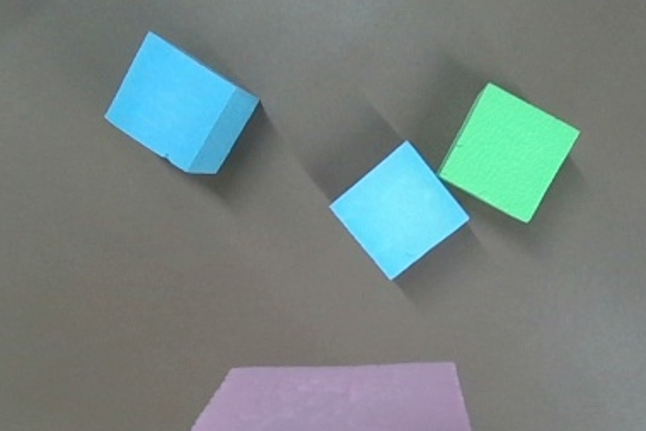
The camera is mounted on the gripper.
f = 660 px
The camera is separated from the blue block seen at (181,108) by 393 mm.
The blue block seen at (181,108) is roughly 74 mm across.
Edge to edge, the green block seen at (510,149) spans 61 mm.
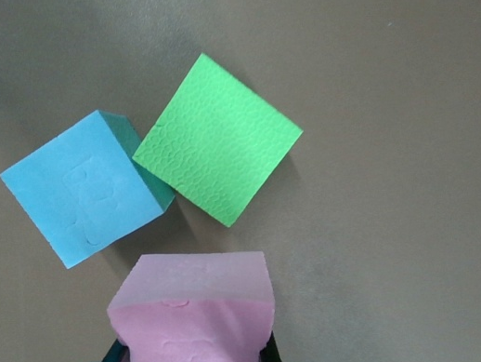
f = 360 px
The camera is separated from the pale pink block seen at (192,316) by 131 mm.
